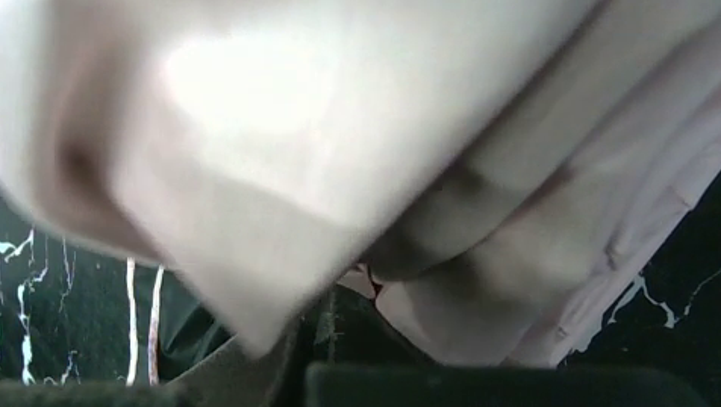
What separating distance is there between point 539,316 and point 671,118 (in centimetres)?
4.0

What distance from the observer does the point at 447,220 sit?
0.365 feet

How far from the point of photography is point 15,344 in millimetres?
293

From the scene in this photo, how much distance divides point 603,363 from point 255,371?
67 mm

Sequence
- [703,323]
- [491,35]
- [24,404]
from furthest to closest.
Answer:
[703,323], [491,35], [24,404]

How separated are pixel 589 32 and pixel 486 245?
0.128 feet

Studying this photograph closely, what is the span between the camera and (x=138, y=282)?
215 mm

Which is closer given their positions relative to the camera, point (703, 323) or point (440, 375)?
point (440, 375)

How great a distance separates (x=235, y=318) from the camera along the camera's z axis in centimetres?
10.1

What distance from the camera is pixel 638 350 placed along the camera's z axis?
11.4 cm

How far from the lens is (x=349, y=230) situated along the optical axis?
0.091 m

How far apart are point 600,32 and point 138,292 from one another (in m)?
0.173

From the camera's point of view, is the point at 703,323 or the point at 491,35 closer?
the point at 491,35

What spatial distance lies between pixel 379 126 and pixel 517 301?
0.047 metres

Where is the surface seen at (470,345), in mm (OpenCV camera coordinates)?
(20, 27, 123)

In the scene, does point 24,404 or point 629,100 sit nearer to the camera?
point 24,404

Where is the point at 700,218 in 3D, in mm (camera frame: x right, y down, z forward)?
(54, 2, 104)

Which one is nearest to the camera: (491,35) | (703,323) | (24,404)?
(24,404)

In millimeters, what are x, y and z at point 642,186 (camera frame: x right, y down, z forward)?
(43, -3, 100)

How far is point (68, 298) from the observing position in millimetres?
251

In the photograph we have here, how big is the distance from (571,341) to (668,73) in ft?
0.167

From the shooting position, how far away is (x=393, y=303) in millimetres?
124

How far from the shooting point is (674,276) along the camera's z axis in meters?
0.108
